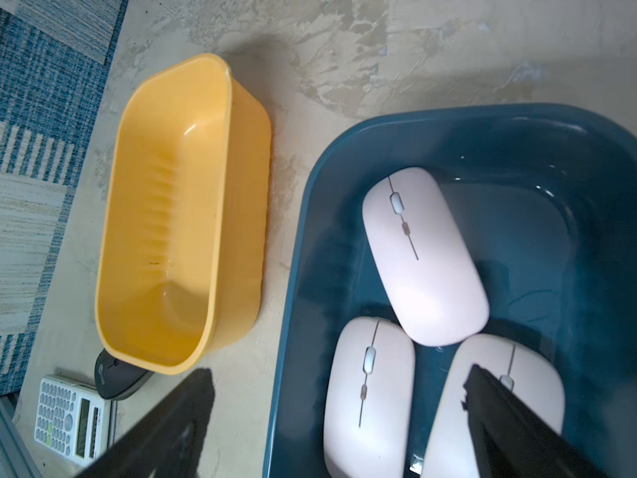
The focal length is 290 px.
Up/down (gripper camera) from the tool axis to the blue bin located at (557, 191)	Up
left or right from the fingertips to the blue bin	Right
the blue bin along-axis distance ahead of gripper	10.3 centimeters
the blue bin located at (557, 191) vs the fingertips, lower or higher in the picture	Higher
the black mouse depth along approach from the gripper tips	14.5 centimeters
